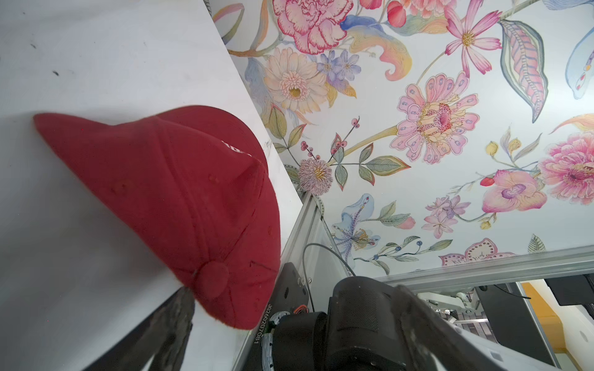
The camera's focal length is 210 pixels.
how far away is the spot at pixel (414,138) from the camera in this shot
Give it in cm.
41.2cm

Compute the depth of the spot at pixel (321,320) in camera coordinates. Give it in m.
0.218m

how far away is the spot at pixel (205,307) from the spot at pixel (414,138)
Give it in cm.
44.0cm

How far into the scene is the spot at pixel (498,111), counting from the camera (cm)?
36.3cm

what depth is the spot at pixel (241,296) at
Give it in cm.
13.1cm

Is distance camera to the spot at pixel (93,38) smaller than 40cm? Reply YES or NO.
YES

